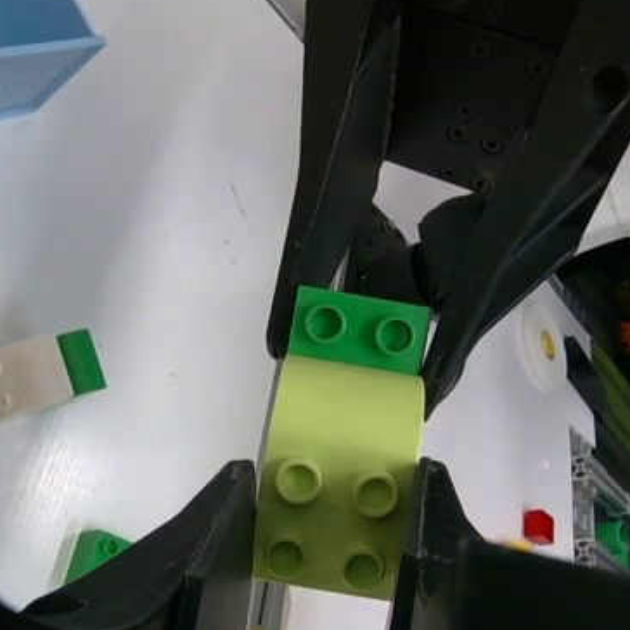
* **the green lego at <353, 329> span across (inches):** 0.6
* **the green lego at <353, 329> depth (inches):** 5.8
